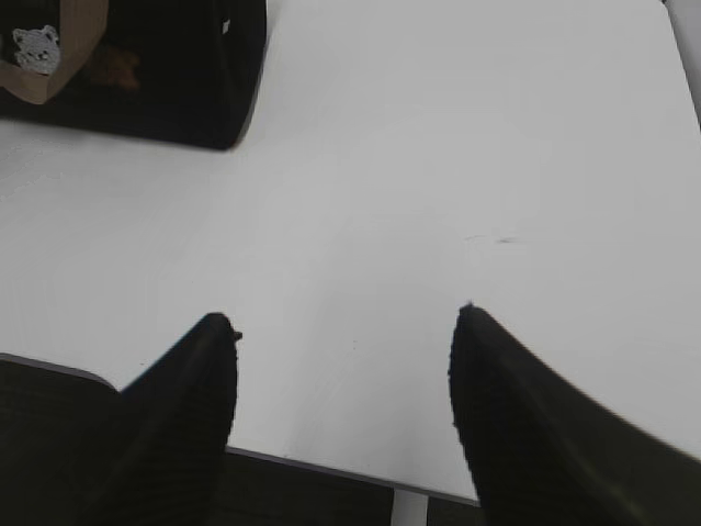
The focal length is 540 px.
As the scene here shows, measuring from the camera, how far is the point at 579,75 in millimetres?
502

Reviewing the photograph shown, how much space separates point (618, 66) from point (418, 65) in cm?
19.4

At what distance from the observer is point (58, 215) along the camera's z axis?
0.384 meters

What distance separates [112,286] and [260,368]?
0.115 m

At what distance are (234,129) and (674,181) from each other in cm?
35.9

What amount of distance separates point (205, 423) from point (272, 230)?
30.2 centimetres

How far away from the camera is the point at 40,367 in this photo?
1.092 feet

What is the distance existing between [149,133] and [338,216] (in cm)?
15.9

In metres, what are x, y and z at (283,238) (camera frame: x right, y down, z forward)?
(-0.049, -0.018, 0.389)

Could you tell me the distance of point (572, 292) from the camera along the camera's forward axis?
38.5 centimetres

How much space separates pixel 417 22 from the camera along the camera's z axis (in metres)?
0.524

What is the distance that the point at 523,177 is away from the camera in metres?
0.436

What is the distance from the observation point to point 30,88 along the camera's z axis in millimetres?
368

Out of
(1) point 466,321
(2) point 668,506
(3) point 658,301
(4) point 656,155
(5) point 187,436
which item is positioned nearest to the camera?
(2) point 668,506

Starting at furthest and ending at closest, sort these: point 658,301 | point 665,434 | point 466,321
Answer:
point 658,301, point 665,434, point 466,321

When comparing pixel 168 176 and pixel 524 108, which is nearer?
pixel 168 176

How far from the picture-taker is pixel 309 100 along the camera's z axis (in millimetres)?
460

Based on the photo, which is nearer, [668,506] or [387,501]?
[668,506]

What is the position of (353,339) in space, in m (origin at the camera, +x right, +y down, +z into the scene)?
(0.002, 0.050, 0.355)

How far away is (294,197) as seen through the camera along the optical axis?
40.9 cm

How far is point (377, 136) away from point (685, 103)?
0.956 ft

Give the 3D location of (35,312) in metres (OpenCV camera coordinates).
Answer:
(-0.200, 0.031, 0.348)

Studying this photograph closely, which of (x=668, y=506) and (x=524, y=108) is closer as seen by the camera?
(x=668, y=506)
